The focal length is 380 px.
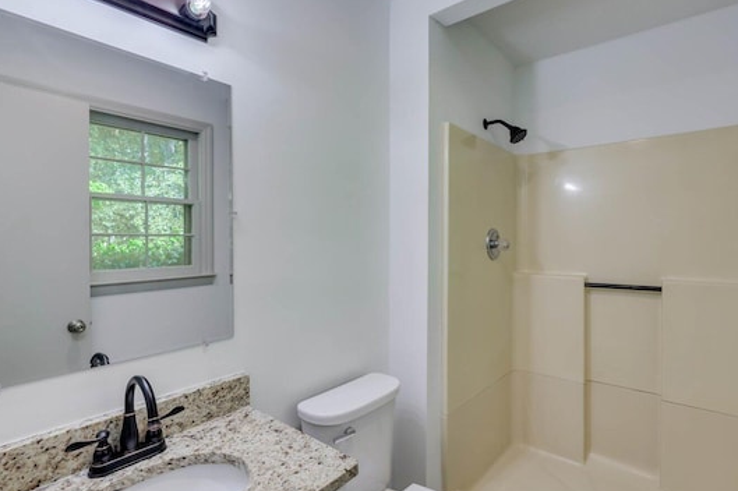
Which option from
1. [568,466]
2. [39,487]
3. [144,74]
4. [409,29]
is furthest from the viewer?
[568,466]

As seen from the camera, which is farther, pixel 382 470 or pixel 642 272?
pixel 642 272

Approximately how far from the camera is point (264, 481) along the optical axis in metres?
0.87

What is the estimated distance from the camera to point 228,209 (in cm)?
124

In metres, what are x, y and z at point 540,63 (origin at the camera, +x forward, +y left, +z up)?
(2.31, -1.06, 1.12)

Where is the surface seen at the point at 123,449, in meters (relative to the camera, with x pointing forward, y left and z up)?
(0.97, 0.59, -0.50)

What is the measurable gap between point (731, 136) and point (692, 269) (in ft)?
2.16

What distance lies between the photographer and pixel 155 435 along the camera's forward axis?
39.8 inches

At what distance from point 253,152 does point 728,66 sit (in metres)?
2.22

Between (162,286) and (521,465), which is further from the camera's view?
(521,465)

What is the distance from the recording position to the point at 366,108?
1.72 m

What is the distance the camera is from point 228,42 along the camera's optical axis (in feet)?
4.12

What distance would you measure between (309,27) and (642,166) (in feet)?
5.88

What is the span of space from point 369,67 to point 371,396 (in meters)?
1.40

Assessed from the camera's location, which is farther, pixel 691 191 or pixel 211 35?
pixel 691 191

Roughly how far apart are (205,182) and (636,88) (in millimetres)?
2186

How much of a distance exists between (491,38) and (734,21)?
44.0 inches

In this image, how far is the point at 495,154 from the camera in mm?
2146

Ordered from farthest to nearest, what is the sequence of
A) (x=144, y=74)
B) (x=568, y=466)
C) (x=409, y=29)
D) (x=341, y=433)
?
(x=568, y=466)
(x=409, y=29)
(x=341, y=433)
(x=144, y=74)

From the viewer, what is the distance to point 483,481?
1.98m

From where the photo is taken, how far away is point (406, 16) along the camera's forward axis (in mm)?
1771

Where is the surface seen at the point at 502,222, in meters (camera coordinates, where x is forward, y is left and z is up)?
(2.22, -0.80, 0.13)

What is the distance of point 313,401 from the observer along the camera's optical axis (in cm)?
139
